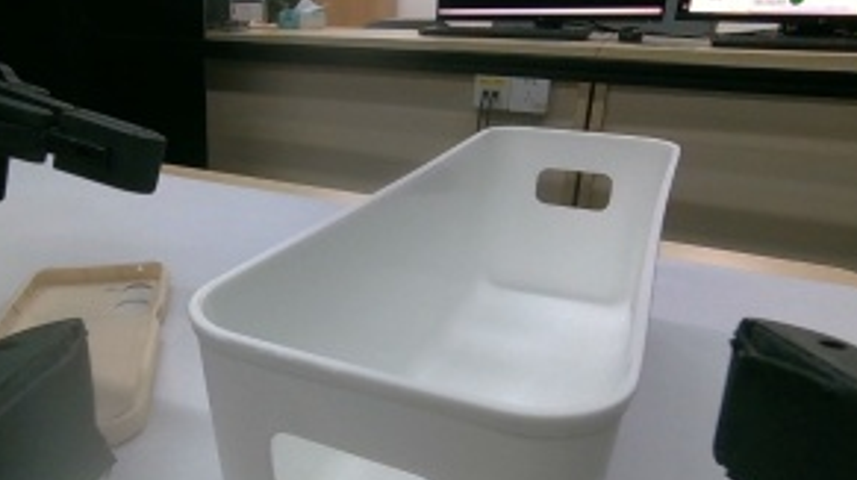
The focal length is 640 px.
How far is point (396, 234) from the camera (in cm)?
25.1
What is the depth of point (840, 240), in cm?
132.7
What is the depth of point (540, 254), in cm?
37.0
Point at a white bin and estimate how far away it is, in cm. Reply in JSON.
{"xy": [422, 337], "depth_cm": 30.6}
